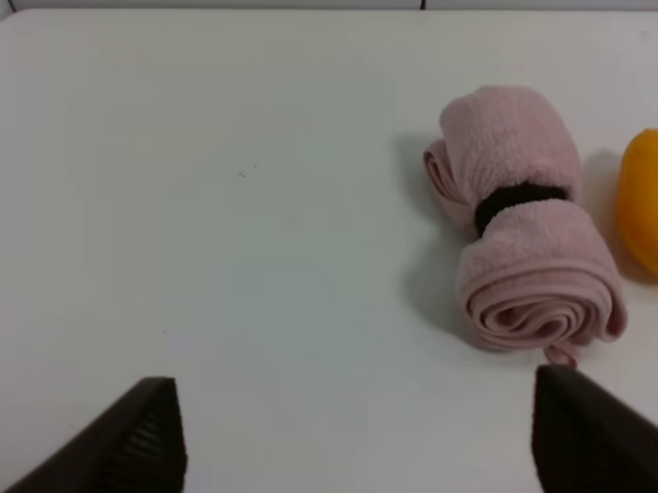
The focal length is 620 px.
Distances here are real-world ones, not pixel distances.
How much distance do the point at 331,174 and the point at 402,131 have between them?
2.92 inches

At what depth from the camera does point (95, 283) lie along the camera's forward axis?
1.427ft

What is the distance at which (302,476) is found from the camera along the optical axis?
354 millimetres

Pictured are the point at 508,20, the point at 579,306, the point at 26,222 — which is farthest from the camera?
the point at 508,20

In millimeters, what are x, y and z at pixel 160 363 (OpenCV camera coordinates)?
(-106, 77, 400)

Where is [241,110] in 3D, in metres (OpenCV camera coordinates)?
(-0.073, -0.112, 0.530)

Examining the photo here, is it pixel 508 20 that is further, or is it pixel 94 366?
pixel 508 20

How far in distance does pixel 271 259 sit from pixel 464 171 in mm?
148

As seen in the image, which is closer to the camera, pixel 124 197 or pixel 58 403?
pixel 58 403

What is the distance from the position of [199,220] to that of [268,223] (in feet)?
0.169

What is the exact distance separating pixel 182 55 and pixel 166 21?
4.9 centimetres

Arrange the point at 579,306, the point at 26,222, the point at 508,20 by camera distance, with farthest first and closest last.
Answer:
the point at 508,20 > the point at 26,222 > the point at 579,306

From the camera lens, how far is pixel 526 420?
0.373 meters

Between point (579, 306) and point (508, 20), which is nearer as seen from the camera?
point (579, 306)

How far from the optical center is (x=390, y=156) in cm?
50.1

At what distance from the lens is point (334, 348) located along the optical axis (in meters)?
0.401

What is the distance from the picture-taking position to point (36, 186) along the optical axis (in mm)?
488

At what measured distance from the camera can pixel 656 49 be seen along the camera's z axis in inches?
22.83

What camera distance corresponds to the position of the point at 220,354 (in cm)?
39.9

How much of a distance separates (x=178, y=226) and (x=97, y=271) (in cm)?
6.4

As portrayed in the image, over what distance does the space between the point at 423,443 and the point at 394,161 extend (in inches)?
8.84

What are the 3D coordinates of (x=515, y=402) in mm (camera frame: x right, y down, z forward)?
(114, 96, 381)

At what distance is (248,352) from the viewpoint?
1.314 ft
